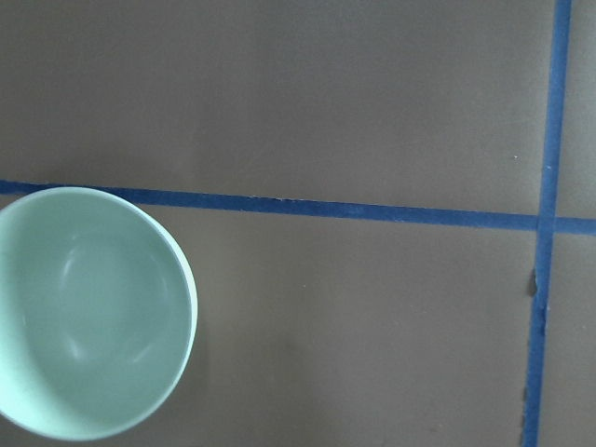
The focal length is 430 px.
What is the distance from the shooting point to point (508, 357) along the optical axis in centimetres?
27.6

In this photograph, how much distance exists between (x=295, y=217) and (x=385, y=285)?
7.3cm

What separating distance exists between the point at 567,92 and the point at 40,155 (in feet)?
1.14

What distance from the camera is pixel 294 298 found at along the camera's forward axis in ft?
0.93

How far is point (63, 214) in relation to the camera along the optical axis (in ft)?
0.83

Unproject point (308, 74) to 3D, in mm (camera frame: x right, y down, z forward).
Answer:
(6, -97, 281)

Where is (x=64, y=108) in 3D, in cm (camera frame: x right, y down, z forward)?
(-15.7, -7.6, 28.9)

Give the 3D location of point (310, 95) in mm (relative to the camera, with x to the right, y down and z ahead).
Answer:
(7, -83, 281)

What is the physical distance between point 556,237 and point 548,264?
0.02m

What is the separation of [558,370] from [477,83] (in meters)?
0.19

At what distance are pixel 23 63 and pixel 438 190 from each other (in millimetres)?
289

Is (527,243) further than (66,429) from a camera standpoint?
Yes

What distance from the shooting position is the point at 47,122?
11.40 inches

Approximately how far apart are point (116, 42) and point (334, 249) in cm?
20.0

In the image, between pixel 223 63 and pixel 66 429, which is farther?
pixel 223 63

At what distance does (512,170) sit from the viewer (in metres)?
0.28

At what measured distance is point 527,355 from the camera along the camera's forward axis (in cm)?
27.6

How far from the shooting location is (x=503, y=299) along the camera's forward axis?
0.906ft

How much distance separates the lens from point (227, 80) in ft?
0.93

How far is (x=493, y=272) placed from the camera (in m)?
0.28

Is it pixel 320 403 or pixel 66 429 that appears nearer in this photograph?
pixel 66 429
